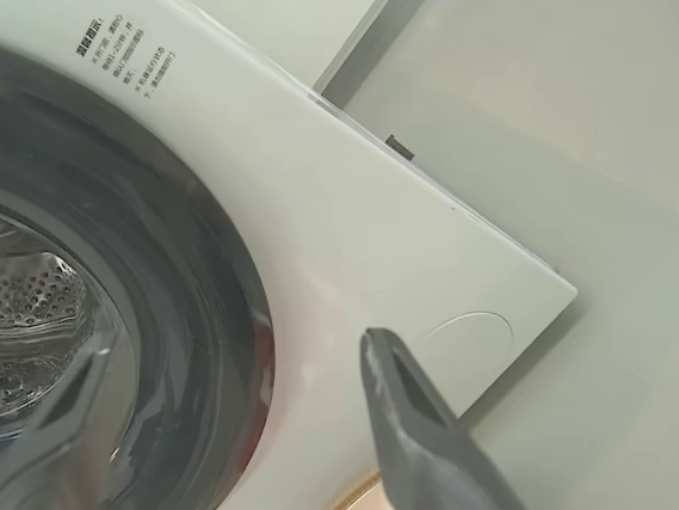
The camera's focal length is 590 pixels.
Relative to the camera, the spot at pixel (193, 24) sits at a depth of 35.5 cm.
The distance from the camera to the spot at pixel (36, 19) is 32.1 cm.
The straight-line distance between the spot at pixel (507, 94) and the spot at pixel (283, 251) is 50.2 cm.
